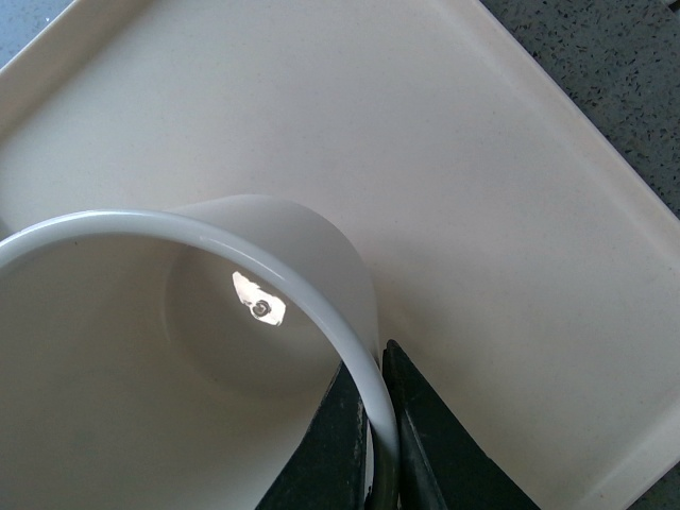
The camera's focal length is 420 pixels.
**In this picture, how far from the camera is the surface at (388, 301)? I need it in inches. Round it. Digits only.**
7

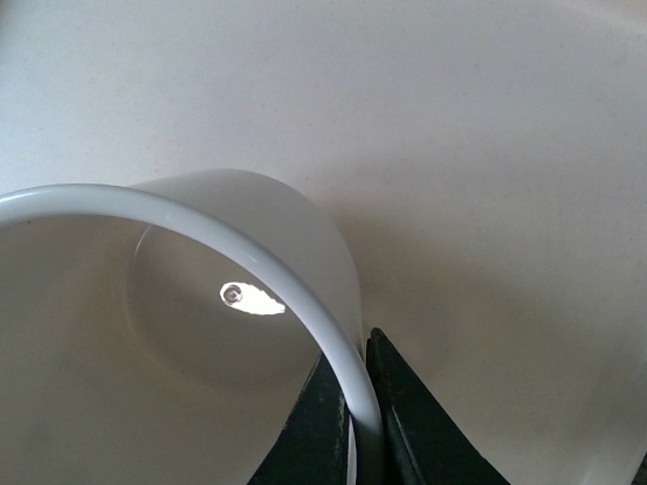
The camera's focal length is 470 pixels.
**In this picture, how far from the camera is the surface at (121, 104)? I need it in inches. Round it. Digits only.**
7

